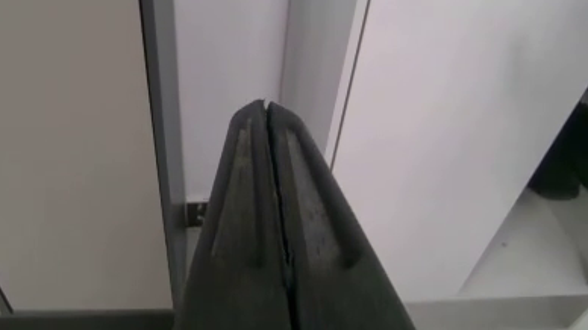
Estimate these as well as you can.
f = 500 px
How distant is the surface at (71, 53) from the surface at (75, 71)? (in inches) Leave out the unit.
0.6
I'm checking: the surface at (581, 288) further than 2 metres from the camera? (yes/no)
No
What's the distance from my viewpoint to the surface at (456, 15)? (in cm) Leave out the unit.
35.8
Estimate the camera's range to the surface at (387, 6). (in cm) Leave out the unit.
34.6
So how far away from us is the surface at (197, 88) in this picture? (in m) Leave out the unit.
0.637
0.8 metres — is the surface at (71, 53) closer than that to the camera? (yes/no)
Yes
